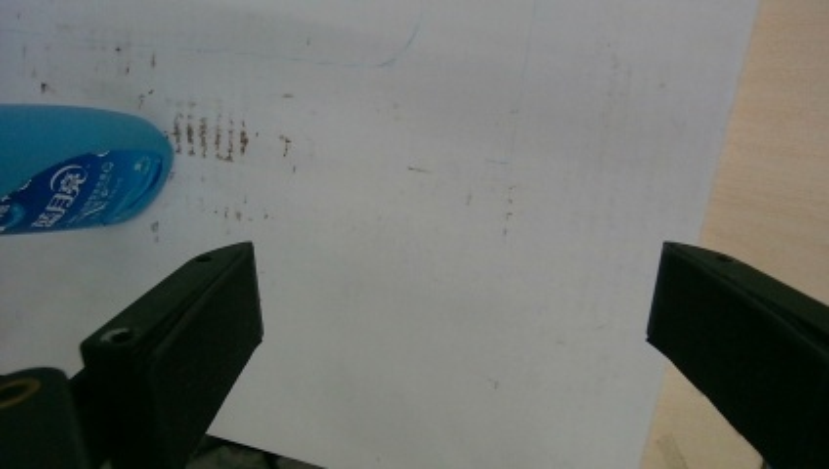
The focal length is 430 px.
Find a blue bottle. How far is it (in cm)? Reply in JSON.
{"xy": [85, 157], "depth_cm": 25.3}
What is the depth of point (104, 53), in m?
0.324
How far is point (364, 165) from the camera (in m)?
0.294
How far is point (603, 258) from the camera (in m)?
0.272
